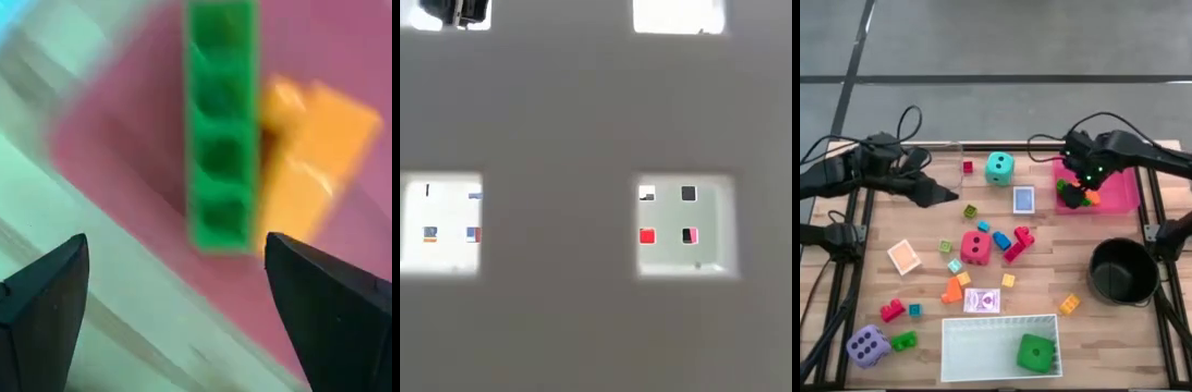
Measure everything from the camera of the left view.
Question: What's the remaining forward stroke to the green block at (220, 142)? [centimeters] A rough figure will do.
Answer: 8

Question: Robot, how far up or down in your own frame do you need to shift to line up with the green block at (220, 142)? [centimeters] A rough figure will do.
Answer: up by 2

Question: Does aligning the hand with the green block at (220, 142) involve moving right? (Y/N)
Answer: Y

